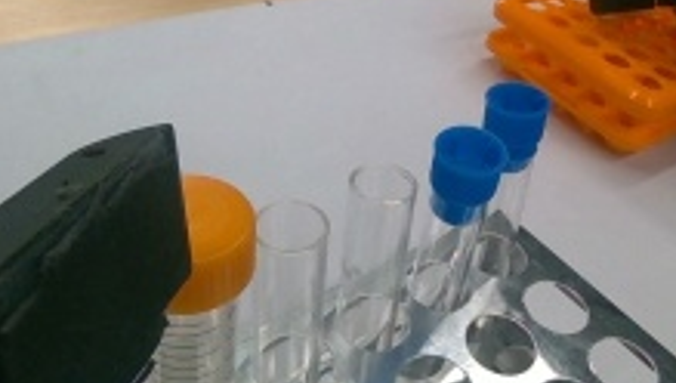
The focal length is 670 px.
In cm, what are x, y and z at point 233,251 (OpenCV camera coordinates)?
(-1.5, 0.9, 10.2)

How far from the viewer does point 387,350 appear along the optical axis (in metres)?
0.165

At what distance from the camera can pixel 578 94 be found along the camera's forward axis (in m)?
0.375

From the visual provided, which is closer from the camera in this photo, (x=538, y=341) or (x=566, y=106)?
(x=538, y=341)

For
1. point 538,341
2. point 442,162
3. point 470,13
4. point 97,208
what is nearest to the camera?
point 97,208

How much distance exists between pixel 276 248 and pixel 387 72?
11.27 inches

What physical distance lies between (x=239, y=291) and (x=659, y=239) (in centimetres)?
27.6

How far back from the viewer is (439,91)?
1.296 ft

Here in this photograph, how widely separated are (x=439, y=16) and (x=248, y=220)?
1.292 feet

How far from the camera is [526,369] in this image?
6.53 inches

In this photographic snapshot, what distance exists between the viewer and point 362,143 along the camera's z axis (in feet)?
1.138

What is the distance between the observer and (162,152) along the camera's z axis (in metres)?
0.084

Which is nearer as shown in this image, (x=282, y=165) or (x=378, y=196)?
(x=378, y=196)

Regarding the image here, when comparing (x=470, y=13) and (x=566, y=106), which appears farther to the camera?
(x=470, y=13)

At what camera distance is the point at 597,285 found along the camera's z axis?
0.965 feet

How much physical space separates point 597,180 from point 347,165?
13.8cm

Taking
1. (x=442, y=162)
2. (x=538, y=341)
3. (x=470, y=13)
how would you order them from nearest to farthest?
(x=442, y=162), (x=538, y=341), (x=470, y=13)

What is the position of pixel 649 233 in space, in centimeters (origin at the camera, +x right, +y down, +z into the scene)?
(15.9, 2.2, 32.5)

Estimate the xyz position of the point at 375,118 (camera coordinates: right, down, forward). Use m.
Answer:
(0.021, -0.040, 0.365)

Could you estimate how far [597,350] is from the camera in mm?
173

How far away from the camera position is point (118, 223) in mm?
77

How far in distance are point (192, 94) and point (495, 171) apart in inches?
9.61

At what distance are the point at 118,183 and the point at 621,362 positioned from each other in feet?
0.471
